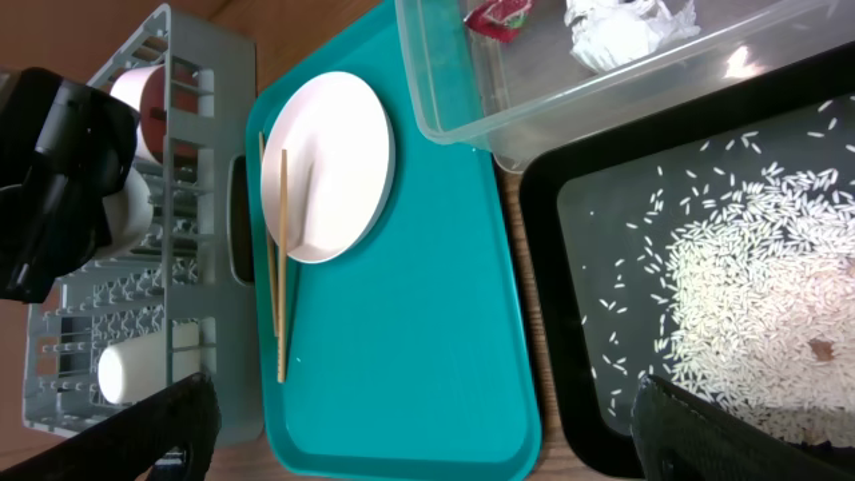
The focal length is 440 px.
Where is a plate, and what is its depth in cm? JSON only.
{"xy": [330, 131], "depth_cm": 43.8}
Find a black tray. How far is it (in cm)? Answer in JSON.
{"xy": [818, 79], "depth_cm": 20.3}
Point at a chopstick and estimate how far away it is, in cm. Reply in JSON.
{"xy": [271, 246], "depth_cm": 47.9}
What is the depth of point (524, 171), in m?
0.294
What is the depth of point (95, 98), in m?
0.283
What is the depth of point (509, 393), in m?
0.304
